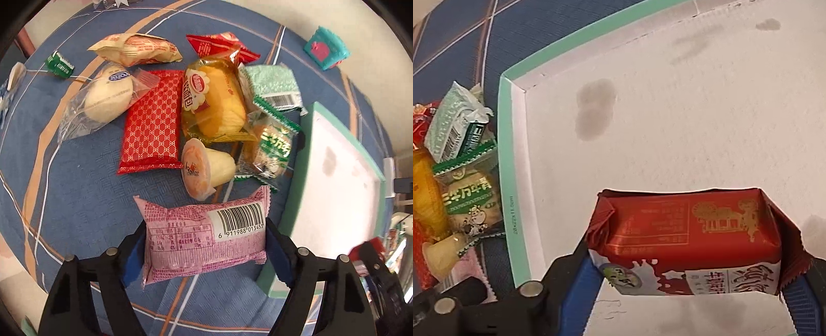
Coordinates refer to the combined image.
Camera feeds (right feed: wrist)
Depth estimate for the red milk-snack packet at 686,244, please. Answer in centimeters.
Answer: 8.6 cm
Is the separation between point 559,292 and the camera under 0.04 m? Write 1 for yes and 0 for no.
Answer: 0
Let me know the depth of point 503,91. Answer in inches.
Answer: 9.5 in
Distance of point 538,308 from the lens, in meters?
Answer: 0.078 m
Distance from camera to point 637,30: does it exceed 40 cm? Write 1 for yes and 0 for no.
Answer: 0
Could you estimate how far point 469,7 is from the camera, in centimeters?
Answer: 37.2 cm
